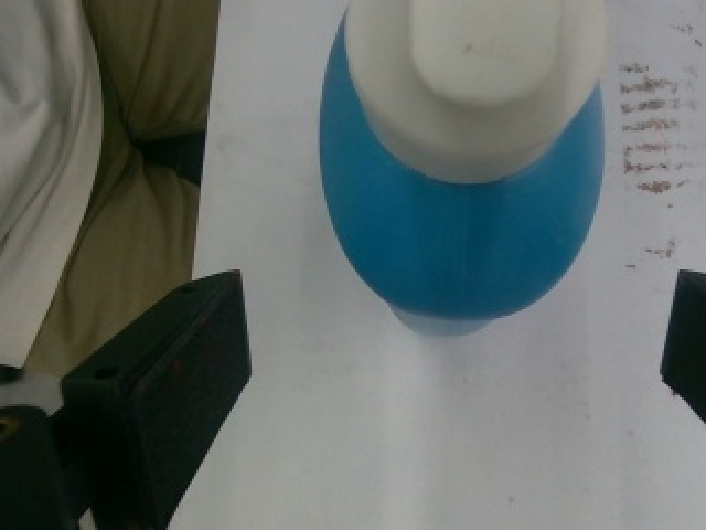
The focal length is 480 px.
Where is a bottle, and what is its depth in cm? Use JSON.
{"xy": [460, 111], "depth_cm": 5.2}
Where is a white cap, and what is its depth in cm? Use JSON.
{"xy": [477, 71], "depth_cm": 4.9}
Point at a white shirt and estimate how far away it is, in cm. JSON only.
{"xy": [23, 89], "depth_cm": 33.6}
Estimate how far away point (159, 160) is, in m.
0.45
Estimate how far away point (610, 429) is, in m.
0.23
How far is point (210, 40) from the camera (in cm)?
39.8
